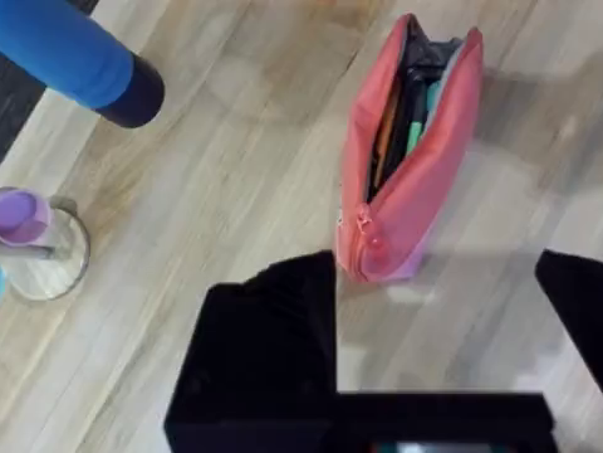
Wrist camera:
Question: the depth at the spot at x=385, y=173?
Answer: about 372 millimeters

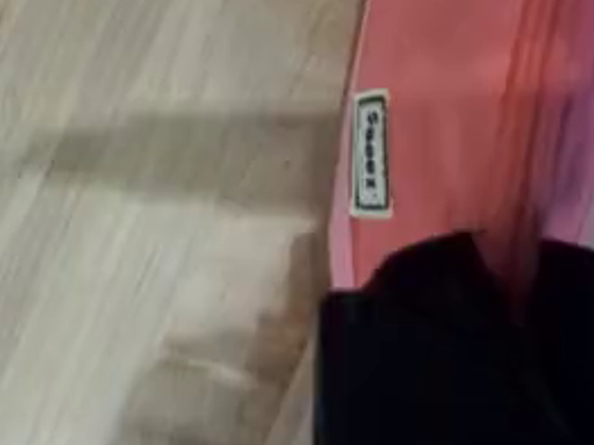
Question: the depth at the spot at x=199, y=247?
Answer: about 281 millimeters

